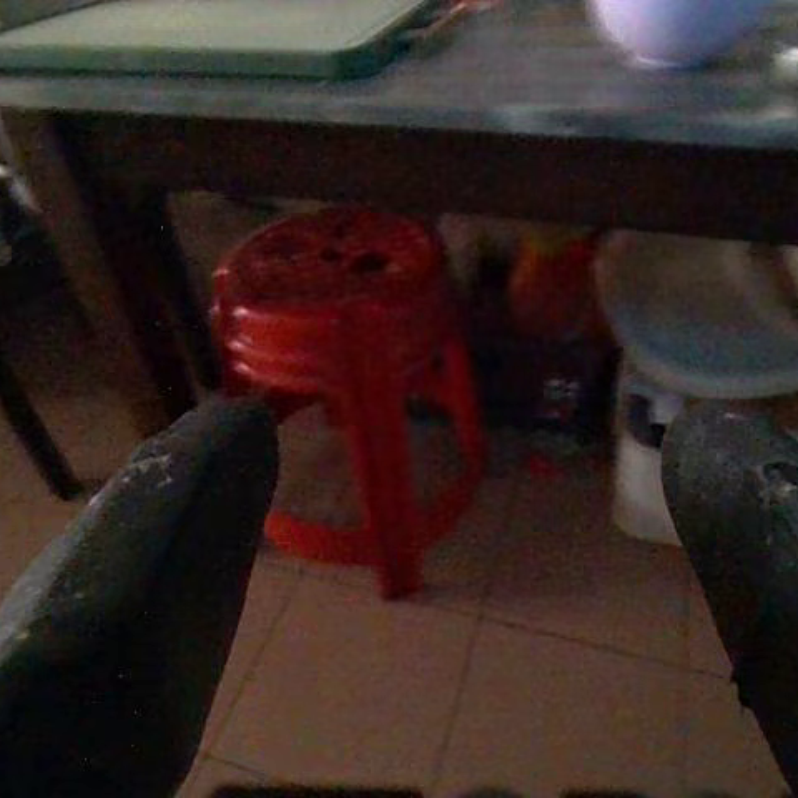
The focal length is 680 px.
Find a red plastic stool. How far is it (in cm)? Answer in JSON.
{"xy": [349, 356], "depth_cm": 73.8}
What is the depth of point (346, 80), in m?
0.52
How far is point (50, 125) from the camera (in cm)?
58.9
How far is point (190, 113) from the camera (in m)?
0.52
